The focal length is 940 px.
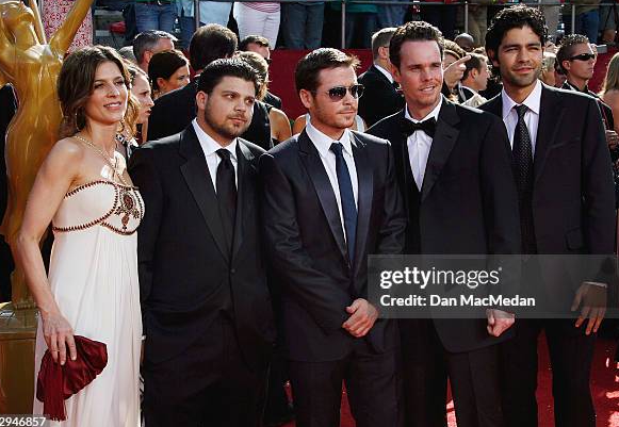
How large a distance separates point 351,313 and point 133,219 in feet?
2.95

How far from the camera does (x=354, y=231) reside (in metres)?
3.69

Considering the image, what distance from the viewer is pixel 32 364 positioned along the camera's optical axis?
4.29 metres

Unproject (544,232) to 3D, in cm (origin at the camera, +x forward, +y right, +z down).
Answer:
(388, 97, 8)

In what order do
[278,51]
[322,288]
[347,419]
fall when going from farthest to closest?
[278,51] → [347,419] → [322,288]

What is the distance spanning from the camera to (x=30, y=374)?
14.1 feet

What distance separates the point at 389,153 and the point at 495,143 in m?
0.43

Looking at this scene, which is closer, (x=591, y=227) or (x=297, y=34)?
(x=591, y=227)

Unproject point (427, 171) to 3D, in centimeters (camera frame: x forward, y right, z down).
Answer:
(381, 48, -17)

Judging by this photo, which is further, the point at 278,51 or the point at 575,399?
the point at 278,51

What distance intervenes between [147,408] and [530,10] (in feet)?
7.67

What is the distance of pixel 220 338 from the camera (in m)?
3.60

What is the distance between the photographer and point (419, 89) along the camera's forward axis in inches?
154

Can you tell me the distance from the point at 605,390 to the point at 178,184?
321cm

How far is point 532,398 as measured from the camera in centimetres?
407

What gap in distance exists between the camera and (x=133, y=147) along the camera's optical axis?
4175mm

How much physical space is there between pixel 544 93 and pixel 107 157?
6.05ft

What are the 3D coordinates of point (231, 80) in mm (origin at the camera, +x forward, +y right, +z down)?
(3704, -306, -525)

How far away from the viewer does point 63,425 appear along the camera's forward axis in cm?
348

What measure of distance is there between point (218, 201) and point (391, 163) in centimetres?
73

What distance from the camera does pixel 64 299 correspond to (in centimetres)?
346

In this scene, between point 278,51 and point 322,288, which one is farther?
point 278,51

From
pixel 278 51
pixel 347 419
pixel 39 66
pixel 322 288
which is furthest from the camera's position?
pixel 278 51
